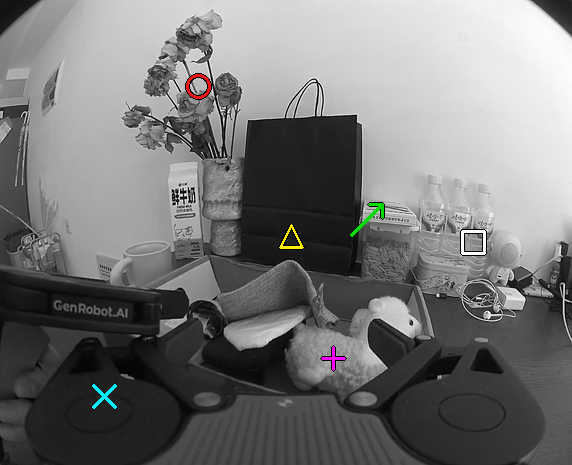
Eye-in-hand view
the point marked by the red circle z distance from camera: 26 inches.
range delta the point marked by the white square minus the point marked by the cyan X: 17 inches.
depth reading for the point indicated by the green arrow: 20 inches.
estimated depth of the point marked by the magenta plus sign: 8 inches.
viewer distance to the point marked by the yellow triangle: 22 inches.
